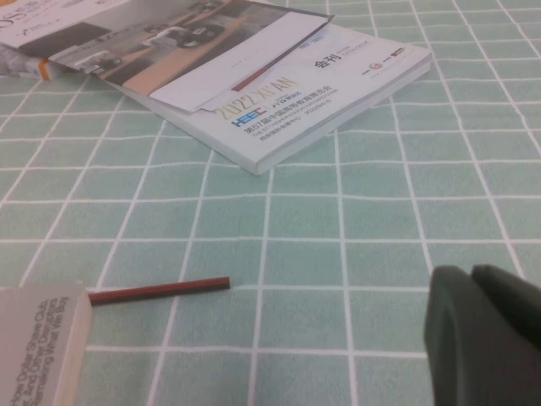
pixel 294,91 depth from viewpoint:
43.9cm
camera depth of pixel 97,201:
36.7cm
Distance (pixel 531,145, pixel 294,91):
18.8cm
